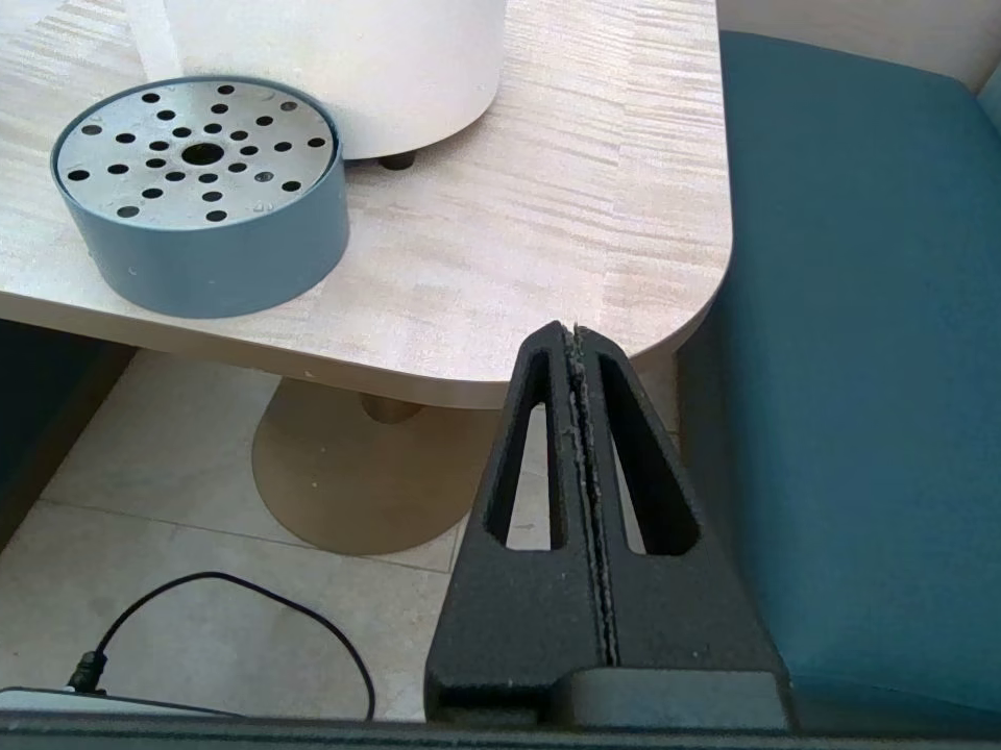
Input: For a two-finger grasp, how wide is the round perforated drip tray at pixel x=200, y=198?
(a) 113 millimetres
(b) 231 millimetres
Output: a
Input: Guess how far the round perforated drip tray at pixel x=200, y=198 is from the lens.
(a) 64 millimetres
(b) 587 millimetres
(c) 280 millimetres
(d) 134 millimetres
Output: c
